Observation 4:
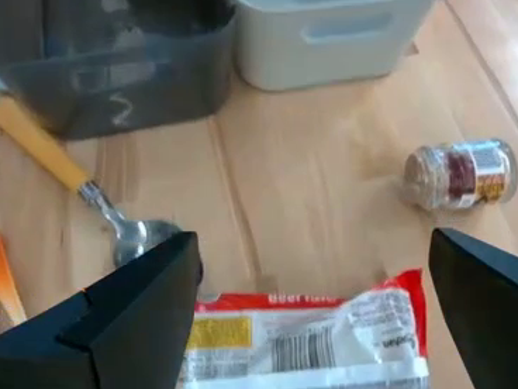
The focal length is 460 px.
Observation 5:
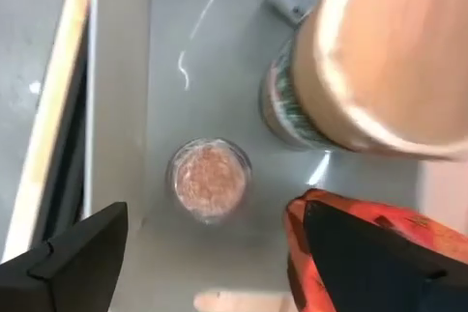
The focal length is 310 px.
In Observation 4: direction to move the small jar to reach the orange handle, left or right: left
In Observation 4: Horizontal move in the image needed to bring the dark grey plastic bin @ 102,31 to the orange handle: left.
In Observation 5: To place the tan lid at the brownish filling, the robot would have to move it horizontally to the left in the image.
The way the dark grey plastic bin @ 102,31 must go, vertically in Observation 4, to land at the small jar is down.
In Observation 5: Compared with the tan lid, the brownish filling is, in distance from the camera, farther.
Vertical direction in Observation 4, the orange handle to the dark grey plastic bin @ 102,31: up.
